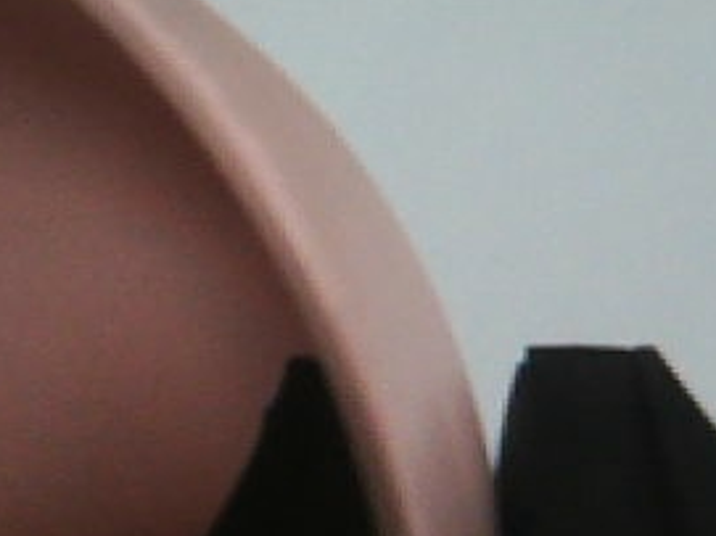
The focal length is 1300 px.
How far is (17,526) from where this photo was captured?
0.160 meters

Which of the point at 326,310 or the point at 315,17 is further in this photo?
the point at 315,17

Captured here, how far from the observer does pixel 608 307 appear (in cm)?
40.4

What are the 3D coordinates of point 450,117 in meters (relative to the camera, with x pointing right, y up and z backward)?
(0.033, 0.054, -0.468)

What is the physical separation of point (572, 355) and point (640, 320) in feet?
0.971

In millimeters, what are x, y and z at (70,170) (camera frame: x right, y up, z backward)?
(-31, 11, -141)

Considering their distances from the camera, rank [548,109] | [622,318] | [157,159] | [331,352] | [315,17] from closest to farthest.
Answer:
[331,352]
[157,159]
[622,318]
[548,109]
[315,17]

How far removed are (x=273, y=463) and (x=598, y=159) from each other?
14.41 inches

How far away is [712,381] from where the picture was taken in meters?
0.382

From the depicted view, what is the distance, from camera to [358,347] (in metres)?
0.081

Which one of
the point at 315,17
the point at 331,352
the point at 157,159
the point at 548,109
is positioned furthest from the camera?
the point at 315,17

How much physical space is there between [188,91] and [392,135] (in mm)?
385

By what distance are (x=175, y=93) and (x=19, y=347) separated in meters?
0.078

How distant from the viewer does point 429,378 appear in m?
0.094

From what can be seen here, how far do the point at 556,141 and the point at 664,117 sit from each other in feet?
0.132

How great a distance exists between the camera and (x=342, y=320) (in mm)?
80

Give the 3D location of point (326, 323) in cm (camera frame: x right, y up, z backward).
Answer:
(-0.2, -0.3, -8.0)

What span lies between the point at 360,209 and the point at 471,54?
396 millimetres

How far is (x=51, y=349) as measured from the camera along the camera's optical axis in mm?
153

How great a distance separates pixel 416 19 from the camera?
1.664ft

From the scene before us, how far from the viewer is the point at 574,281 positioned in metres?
0.412

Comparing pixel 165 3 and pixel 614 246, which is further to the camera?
pixel 614 246

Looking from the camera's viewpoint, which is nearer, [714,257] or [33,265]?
[33,265]
